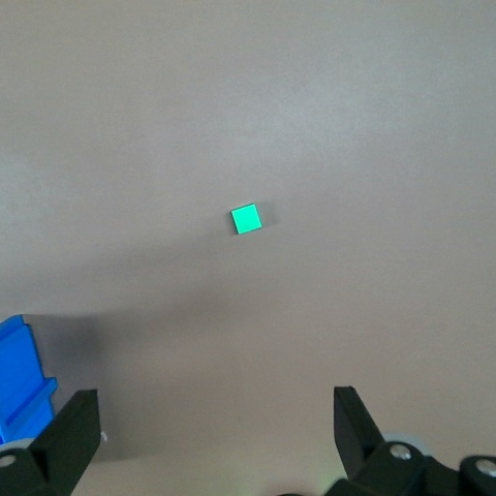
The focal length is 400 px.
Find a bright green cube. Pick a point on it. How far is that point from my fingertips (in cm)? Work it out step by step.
Where the fingertips would meet: at (216, 395), depth ≈ 16.4 cm
Bright green cube: at (246, 216), depth ≈ 57.9 cm
Forward = object depth − fingertip depth = 57.9 − 16.4 = 41.5 cm
Right of the fingertips ≈ 1.5 cm
Down from the fingertips ≈ -10.8 cm
Distance = √(forward² + right² + down²) = √(41.5² + 1.5² + (-10.8)²) = 42.9 cm
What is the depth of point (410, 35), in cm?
55.1
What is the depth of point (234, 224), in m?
0.609
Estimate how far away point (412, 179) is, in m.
0.591
